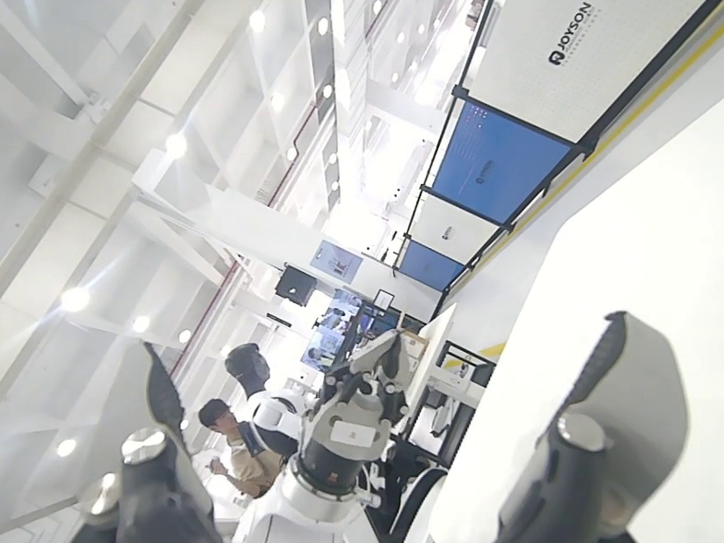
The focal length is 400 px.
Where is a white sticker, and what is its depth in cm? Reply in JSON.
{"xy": [352, 434], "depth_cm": 36.2}
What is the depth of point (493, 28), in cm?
245.8
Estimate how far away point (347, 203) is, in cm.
741.9
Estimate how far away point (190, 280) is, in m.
7.254
